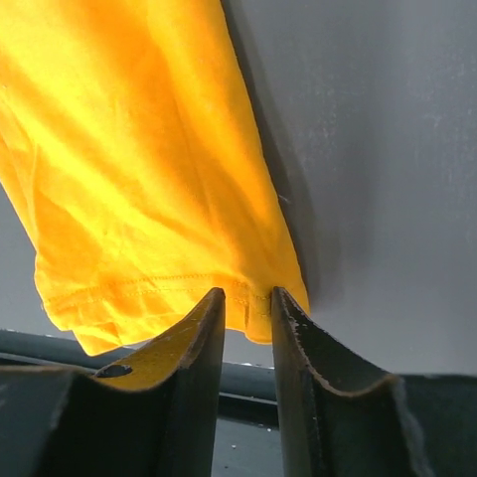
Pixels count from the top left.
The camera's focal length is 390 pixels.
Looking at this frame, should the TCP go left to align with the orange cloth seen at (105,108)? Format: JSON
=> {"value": true}
